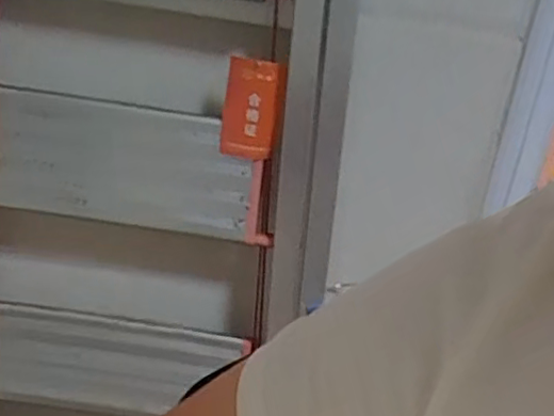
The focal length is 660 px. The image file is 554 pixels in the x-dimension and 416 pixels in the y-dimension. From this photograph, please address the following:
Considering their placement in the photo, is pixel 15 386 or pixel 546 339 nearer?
pixel 546 339

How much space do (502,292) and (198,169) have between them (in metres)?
0.47

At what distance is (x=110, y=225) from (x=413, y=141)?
0.31 metres

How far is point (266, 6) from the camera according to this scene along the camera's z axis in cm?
57.1

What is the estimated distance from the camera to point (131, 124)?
620 mm

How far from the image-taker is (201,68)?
604 millimetres

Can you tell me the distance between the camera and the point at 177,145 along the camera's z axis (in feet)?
2.09

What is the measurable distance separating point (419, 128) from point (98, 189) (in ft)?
1.02

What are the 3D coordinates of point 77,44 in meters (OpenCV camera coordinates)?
(-0.172, -0.140, 0.566)

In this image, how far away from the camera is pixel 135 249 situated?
691mm

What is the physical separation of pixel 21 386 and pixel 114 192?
26.4 centimetres

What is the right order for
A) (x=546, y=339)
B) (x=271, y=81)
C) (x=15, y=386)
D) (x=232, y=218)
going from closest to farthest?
(x=546, y=339)
(x=271, y=81)
(x=232, y=218)
(x=15, y=386)

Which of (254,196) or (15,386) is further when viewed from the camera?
(15,386)

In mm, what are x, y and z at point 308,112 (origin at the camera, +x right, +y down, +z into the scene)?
(28, -86, 600)

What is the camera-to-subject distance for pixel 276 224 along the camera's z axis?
647mm

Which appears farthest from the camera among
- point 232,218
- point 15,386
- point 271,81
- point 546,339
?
point 15,386

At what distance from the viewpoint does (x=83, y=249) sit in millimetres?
699

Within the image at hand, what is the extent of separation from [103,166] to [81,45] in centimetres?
11.6

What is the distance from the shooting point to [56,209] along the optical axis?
63.7 cm

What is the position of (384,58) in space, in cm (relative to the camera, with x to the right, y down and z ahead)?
(9.2, -12.9, 57.7)

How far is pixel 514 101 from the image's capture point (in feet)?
2.07

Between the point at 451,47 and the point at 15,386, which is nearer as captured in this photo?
the point at 451,47

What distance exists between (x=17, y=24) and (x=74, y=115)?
0.10m
